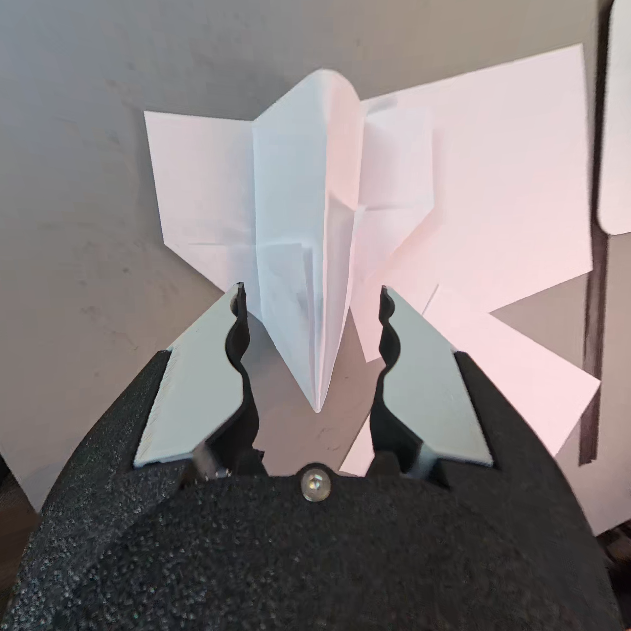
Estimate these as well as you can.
Give the 3D distance separating the spot at pixel x=204, y=410 and the spot at pixel x=352, y=225. (in centimeters) Reply in plain English.
=> It comes to 14.3 cm.
How far into the scene is the spot at pixel x=200, y=172, counting from the camera (centimeters)? Reply in plain English.
=> 19.6 cm.
Tell me the distance between the spot at pixel x=13, y=531 and the spot at pixel x=200, y=172. (in centimeters) Reply in plain English.
=> Just about 165.9 cm.
Tell me which of the spot at pixel x=352, y=225 and the spot at pixel x=13, y=531 sits nearer to the lens. Reply in plain English.
=> The spot at pixel x=352, y=225 is nearer.
